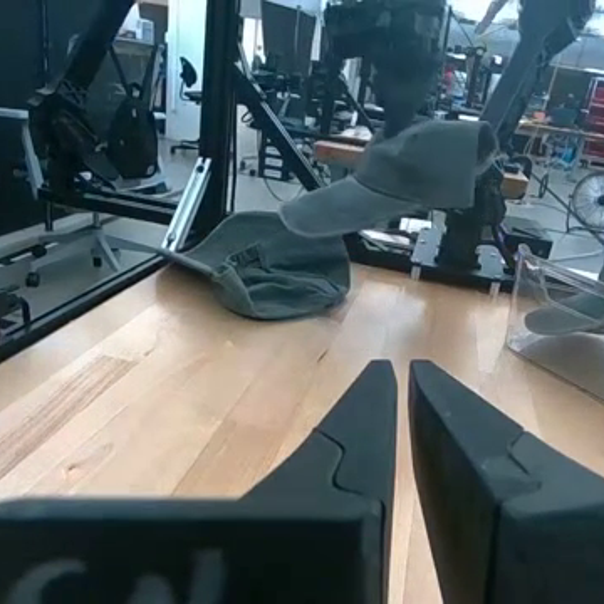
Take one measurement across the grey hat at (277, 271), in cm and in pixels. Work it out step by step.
Actual span ≈ 19.1 cm
Edge pixels: (201, 242), (344, 297)
Span in the image = √((344 - 201)² + (297 - 242)²) = 153 px
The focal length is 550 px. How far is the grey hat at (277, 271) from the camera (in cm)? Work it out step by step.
Distance = focal length × actual span / span in the image = 550 × 19.1 / 153 = 68.7 cm
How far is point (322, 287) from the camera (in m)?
0.646
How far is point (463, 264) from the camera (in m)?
0.785
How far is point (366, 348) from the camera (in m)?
0.564
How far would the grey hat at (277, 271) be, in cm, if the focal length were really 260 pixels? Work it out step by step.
Distance = focal length × actual span / span in the image = 260 × 19.1 / 153 = 32.5 cm
